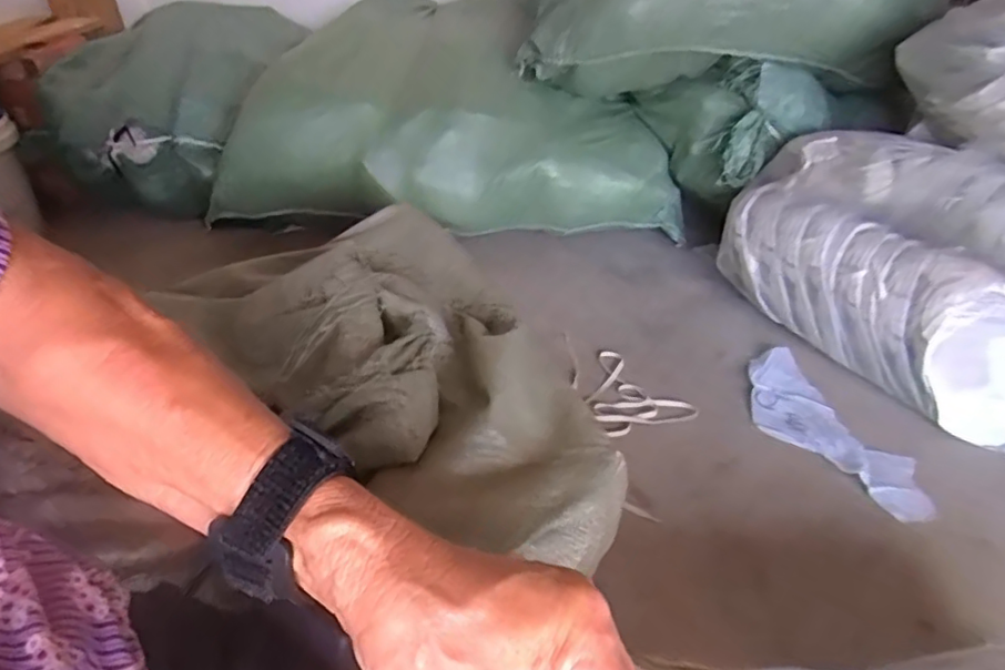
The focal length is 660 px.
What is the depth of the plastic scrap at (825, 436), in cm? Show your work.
Endpoints: (750, 361), (931, 520)
Physical span: about 32.3 cm
Apparent span = sqrt((931 - 750)^2 + (520 - 361)^2) = 241 px
Depth = focal length * physical span / apparent span = 660 * 32.3 / 241 = 88.5 cm
